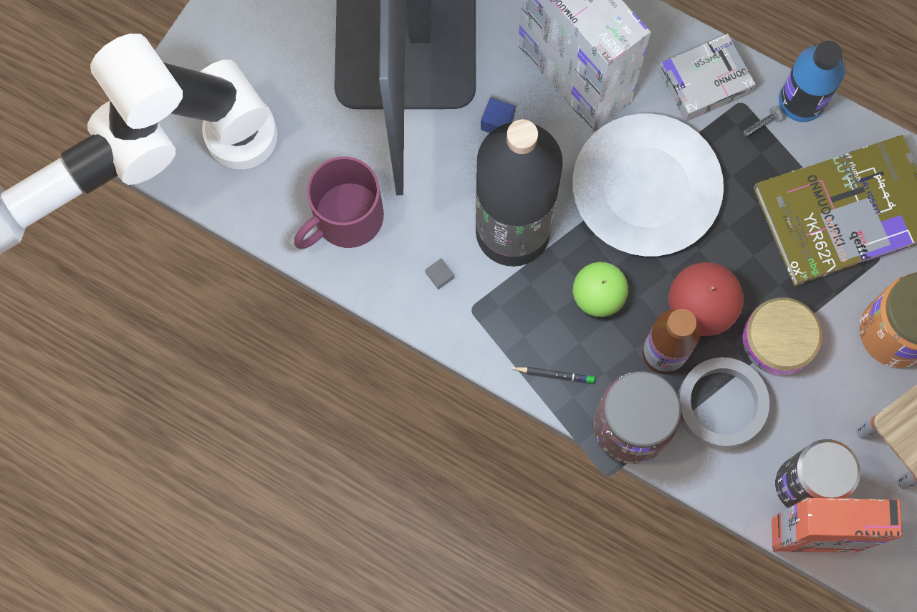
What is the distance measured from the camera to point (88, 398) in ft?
8.511

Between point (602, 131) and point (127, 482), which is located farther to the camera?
point (127, 482)

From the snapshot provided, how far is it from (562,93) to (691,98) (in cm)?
15.3

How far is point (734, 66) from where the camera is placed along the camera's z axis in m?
1.739

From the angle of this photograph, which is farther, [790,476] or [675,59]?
[675,59]

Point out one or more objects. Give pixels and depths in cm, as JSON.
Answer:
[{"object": "can", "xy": [781, 336], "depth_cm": 164.8}, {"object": "cube", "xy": [496, 115], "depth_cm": 172.2}]

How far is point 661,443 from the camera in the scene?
1.559 meters

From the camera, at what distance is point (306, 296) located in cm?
263.9

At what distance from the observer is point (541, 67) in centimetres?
175.6

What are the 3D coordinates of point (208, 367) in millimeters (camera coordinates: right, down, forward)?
(-445, 109, 2607)

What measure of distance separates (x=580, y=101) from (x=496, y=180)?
0.941 feet

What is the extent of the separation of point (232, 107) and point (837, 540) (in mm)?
794

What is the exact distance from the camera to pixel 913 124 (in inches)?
106.87

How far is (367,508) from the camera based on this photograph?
2.542 m

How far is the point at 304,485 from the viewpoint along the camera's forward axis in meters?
2.553

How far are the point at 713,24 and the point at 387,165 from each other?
123.0 centimetres

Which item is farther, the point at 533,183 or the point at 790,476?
the point at 790,476

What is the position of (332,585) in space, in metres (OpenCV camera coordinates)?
(-0.217, 0.480, 2.509)
